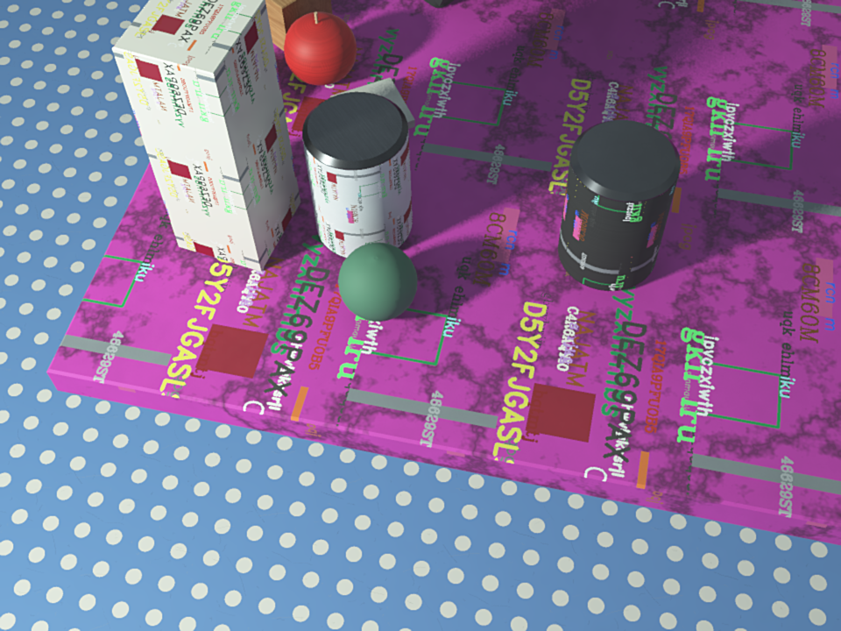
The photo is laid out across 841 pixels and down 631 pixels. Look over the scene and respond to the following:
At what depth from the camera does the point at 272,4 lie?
35.74 inches

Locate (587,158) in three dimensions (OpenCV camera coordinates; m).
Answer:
(0.112, -0.106, 0.722)

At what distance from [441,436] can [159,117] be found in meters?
0.283

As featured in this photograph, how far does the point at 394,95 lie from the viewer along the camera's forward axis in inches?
35.49

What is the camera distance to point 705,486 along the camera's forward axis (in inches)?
27.75

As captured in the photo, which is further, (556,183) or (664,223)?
(556,183)

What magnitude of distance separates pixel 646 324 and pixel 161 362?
13.81 inches

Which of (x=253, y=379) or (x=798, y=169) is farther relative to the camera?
(x=798, y=169)

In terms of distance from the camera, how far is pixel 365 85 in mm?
909

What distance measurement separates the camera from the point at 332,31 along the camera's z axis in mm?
881

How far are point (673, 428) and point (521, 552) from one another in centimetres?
89.4

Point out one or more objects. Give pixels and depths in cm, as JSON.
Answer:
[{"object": "ball", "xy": [378, 281], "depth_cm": 74.0}, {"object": "box", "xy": [213, 124], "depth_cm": 68.5}]

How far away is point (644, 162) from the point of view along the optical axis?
719 millimetres

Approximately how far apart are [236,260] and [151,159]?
0.347 feet

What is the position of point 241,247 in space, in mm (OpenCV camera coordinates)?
(-133, -50, 793)

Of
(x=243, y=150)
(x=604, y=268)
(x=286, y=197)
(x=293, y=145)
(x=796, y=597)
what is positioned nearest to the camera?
(x=243, y=150)

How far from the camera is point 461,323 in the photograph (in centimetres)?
78.1

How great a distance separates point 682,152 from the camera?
87.0cm
